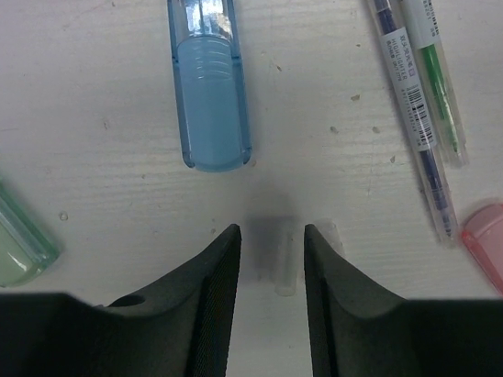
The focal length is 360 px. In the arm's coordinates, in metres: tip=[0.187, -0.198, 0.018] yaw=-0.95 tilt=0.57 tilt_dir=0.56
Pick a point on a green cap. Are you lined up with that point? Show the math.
Green cap: at (11, 239)
Where the gripper would land: (267, 237)
Error right in the picture ≈ -0.105 m
Error up in the picture ≈ 0.005 m
Picture right, in the arm's axes = (cos(yaw), sin(yaw)) = (cos(-0.95), sin(-0.95)) = (0.582, -0.813)
Picture up, in the arm's axes = (-sin(yaw), cos(yaw)) = (0.813, 0.582)
Move = error right × picture right + error up × picture up = -0.105 × (0.582, -0.813) + 0.005 × (0.813, 0.582) = (-0.057, 0.088) m
New position = tip + move = (0.187, -0.198) + (-0.057, 0.088) = (0.130, -0.110) m
Length of the move = √((-0.057)² + 0.088²) = 0.105 m
Lined up (within 0.02 m)? 0.105 ≥ 0.02, so no
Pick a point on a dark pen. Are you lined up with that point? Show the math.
Dark pen: at (412, 99)
Where the gripper would land: (267, 237)
Error right in the picture ≈ 0.059 m
Error up in the picture ≈ 0.061 m
Picture right, in the arm's axes = (cos(yaw), sin(yaw)) = (cos(-0.95), sin(-0.95)) = (0.582, -0.813)
Picture up, in the arm's axes = (-sin(yaw), cos(yaw)) = (0.813, 0.582)
Move = error right × picture right + error up × picture up = 0.059 × (0.582, -0.813) + 0.061 × (0.813, 0.582) = (0.084, -0.012) m
New position = tip + move = (0.187, -0.198) + (0.084, -0.012) = (0.271, -0.210) m
Length of the move = √(0.084² + (-0.012)²) = 0.085 m
Lined up (within 0.02 m)? 0.085 ≥ 0.02, so no
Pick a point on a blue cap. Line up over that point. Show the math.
Blue cap: at (208, 80)
Where the gripper would land: (267, 237)
Error right in the picture ≈ -0.021 m
Error up in the picture ≈ 0.068 m
Picture right, in the arm's axes = (cos(yaw), sin(yaw)) = (cos(-0.95), sin(-0.95)) = (0.582, -0.813)
Picture up, in the arm's axes = (-sin(yaw), cos(yaw)) = (0.813, 0.582)
Move = error right × picture right + error up × picture up = -0.021 × (0.582, -0.813) + 0.068 × (0.813, 0.582) = (0.043, 0.057) m
New position = tip + move = (0.187, -0.198) + (0.043, 0.057) = (0.230, -0.141) m
Length of the move = √(0.043² + 0.057²) = 0.071 m
Lined up already (within 0.02 m)? 0.071 ≥ 0.02, so no
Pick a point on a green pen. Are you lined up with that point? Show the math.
Green pen: at (436, 71)
Where the gripper would land: (267, 237)
Error right in the picture ≈ 0.067 m
Error up in the picture ≈ 0.073 m
Picture right, in the arm's axes = (cos(yaw), sin(yaw)) = (cos(-0.95), sin(-0.95)) = (0.582, -0.813)
Picture up, in the arm's axes = (-sin(yaw), cos(yaw)) = (0.813, 0.582)
Move = error right × picture right + error up × picture up = 0.067 × (0.582, -0.813) + 0.073 × (0.813, 0.582) = (0.098, -0.012) m
New position = tip + move = (0.187, -0.198) + (0.098, -0.012) = (0.285, -0.210) m
Length of the move = √(0.098² + (-0.012)²) = 0.099 m
Lined up (within 0.02 m)? 0.099 ≥ 0.02, so no
